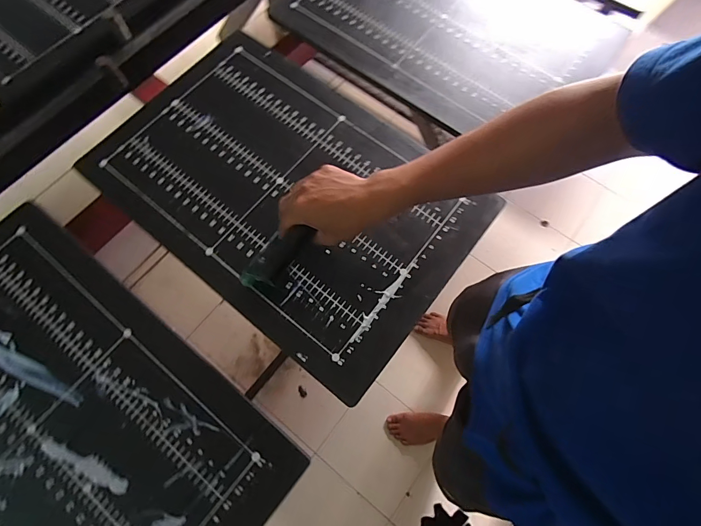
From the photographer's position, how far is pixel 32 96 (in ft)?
2.221

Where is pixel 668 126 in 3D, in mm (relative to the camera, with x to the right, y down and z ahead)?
(236, -101, 279)

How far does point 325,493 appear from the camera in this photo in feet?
4.099

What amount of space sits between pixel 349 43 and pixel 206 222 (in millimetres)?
449

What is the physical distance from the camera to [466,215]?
0.603m

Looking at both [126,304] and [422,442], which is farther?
[422,442]

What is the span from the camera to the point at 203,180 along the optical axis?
0.617 metres

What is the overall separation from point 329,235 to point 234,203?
0.765ft

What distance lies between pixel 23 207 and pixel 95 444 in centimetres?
39.8

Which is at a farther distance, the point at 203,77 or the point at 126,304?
the point at 203,77

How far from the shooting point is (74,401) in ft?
1.640

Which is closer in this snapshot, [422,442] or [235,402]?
[235,402]

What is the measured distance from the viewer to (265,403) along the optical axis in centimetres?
132.9

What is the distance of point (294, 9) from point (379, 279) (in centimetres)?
59.8

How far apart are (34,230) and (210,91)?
0.366m

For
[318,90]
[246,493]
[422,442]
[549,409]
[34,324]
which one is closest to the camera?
[549,409]

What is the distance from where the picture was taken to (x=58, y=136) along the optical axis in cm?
67.4

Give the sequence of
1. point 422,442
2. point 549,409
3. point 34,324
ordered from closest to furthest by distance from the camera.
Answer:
point 549,409 → point 34,324 → point 422,442

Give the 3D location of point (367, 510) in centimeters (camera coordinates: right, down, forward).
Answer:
(5.5, 82.4, 124.9)

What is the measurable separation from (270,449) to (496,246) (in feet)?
4.189

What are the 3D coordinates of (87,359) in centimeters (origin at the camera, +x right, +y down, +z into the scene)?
(-36.5, 13.3, 51.9)

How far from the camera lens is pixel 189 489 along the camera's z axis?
1.531ft

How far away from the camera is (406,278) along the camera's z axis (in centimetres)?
56.1
